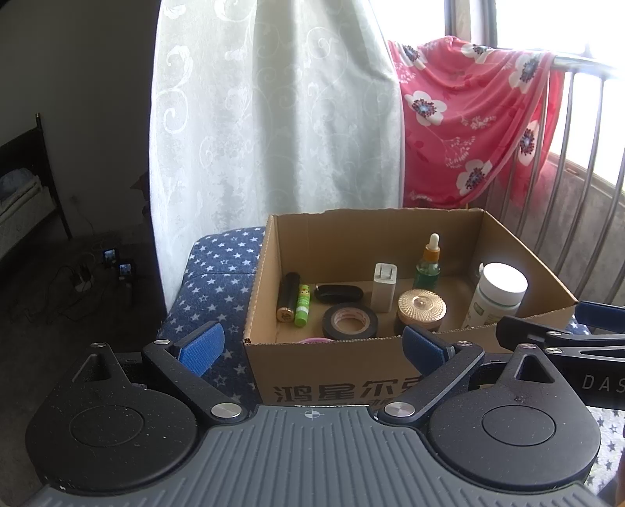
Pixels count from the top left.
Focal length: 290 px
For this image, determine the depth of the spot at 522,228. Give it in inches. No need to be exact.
44 inches
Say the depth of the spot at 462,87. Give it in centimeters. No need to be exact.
115 centimeters
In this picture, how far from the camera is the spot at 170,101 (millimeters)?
359 millimeters
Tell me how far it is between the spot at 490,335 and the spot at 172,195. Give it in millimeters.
449 millimeters
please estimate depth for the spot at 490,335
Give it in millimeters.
194 millimeters
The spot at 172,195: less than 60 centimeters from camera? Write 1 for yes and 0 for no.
1
